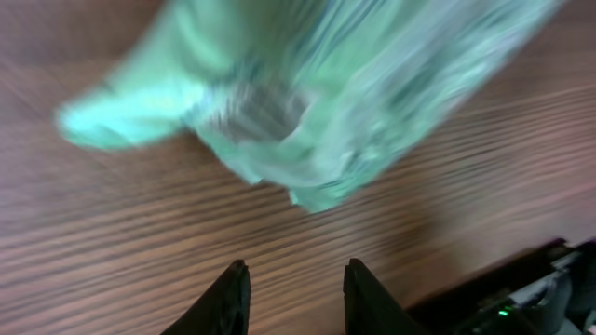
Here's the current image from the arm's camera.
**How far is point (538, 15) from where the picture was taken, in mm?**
about 116 millimetres

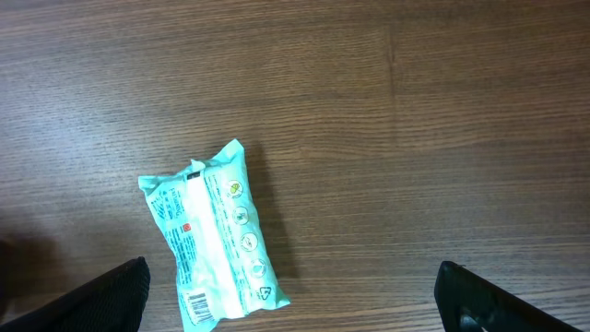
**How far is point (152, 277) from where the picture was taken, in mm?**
about 236 millimetres

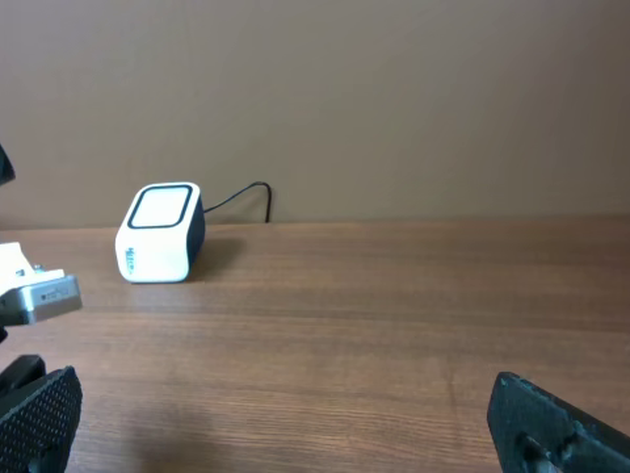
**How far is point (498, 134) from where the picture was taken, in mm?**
about 564 millimetres

